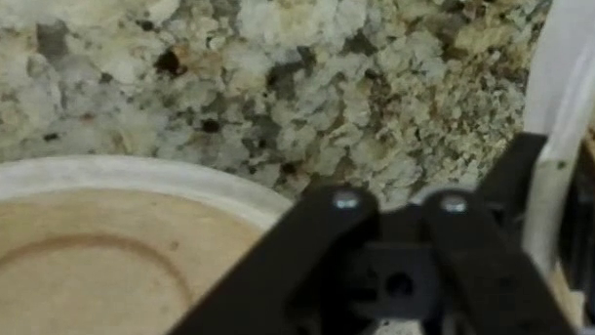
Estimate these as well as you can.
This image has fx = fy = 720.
Depth of the spot at pixel (x=321, y=123) from the viewer? Tell me briefly.
It's 286mm away.
Depth of the spot at pixel (x=30, y=129) from the viewer? Tell me briefly.
It's 254mm away.
Depth of the spot at pixel (x=258, y=174) from the viewer? Tell me briefly.
It's 289mm away.
Depth of the spot at pixel (x=392, y=192) from the viewer? Tell me briefly.
It's 314mm away.
Depth of the spot at pixel (x=103, y=92) from the viewer? Tell me briefly.
It's 255mm away.
